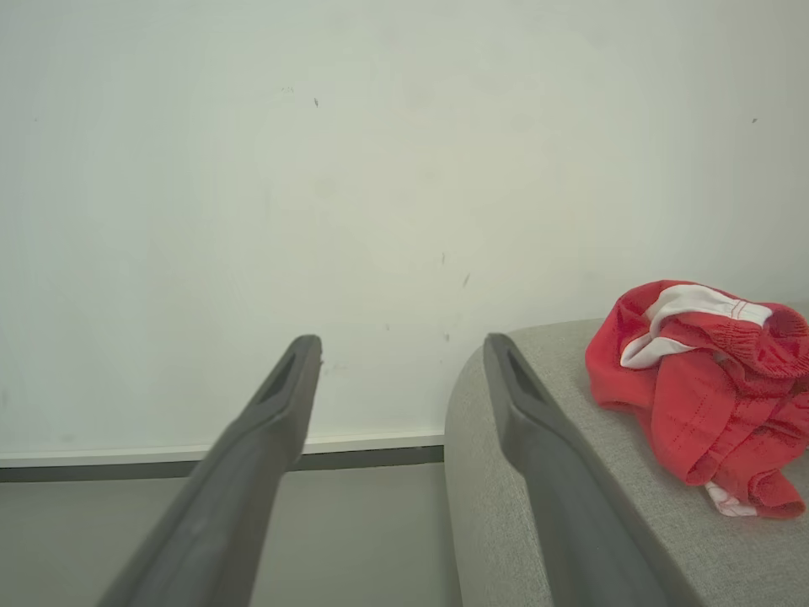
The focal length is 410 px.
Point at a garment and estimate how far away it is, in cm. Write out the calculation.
Position in the image: (743, 390)
Opposite edges: (670, 471), (797, 313)
Span in the image = √((797 − 670)² + (471 − 313)²) = 203 px
Actual span ≈ 12.6 cm
Distance = focal length × actual span / span in the image = 410 × 12.6 / 203 = 25.4 cm
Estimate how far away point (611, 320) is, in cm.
34.3
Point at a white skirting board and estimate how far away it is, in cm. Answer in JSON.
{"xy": [425, 437], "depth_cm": 69.7}
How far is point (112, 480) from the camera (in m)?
0.72
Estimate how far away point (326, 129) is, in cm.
49.7
